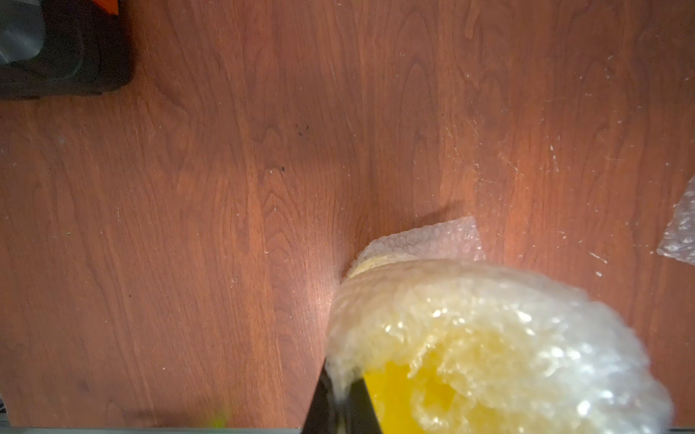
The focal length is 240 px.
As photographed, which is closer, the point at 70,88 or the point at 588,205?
the point at 70,88

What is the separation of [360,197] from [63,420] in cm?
44.2

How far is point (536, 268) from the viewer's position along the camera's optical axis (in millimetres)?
230

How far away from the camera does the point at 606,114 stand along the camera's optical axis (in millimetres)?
206

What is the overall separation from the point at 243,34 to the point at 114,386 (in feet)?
1.269

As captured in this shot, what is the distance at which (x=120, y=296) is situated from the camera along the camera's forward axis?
0.263 metres

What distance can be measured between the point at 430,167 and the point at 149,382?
379mm

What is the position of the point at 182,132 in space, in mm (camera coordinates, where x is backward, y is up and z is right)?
(-230, 80, -152)

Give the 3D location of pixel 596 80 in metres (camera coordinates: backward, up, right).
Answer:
(-0.202, 0.111, 0.211)

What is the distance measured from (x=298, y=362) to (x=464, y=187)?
238 millimetres

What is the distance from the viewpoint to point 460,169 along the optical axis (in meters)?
0.220

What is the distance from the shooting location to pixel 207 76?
0.221m

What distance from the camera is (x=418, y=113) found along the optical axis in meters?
0.215

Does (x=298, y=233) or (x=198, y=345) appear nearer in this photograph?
(x=298, y=233)

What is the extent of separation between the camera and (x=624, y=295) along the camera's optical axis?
229 millimetres

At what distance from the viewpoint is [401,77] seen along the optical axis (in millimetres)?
211

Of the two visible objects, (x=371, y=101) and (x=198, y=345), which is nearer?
(x=371, y=101)

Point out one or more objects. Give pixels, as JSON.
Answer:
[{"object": "yellow goblet", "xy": [405, 394]}]
